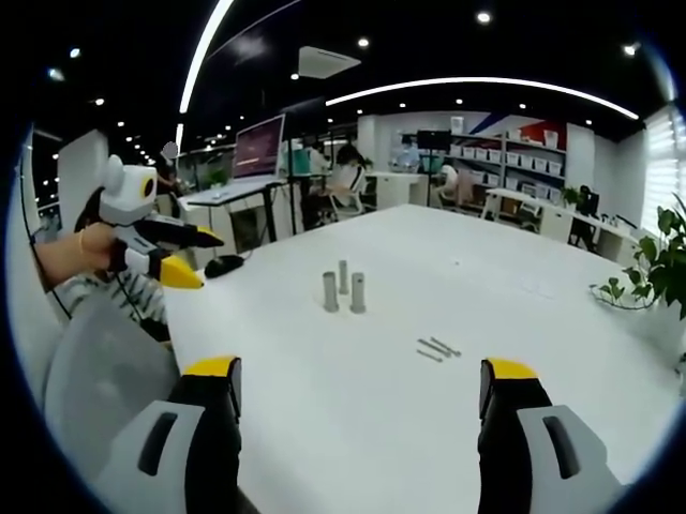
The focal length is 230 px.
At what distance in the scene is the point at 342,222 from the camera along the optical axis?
86.4 cm

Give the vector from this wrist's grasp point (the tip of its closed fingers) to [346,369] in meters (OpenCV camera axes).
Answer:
(-0.013, 0.071, 0.132)

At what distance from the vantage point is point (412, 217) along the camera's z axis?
0.940m

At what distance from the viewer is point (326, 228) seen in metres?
0.786

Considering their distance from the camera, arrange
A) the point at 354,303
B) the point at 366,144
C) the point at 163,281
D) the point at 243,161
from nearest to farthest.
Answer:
the point at 163,281
the point at 354,303
the point at 243,161
the point at 366,144

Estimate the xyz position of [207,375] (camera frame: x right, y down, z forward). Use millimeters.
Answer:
(-88, 68, 103)

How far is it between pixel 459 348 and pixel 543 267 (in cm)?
47.5

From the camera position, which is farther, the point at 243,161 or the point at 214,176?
the point at 214,176

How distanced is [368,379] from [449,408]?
10.3 centimetres

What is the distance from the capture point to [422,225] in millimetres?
834

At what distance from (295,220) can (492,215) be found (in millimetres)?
3740

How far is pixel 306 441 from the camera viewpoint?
0.167m

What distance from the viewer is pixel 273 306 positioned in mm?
376

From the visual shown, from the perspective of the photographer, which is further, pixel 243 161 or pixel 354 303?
pixel 243 161

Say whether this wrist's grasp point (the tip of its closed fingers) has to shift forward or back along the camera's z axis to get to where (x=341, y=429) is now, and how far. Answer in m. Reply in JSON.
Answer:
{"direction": "forward", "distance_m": 0.057}

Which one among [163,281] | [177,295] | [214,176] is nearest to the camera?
[163,281]

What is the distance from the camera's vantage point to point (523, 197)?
8.638 feet

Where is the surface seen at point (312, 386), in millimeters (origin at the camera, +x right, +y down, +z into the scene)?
(-48, 145, 234)

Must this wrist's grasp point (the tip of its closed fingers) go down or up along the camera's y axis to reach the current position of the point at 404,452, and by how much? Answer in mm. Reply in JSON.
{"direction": "down", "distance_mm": 119}

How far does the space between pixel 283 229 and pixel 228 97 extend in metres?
3.636

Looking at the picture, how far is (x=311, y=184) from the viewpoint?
8.021 feet

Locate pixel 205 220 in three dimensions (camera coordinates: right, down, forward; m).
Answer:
(-1.298, -0.367, 1.659)

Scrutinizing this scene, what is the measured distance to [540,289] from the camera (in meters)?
0.393

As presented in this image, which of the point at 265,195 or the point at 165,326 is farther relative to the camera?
the point at 265,195

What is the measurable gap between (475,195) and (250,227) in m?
4.889

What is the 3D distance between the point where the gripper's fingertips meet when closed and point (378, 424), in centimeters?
12.3

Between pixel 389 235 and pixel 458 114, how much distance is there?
584.2cm
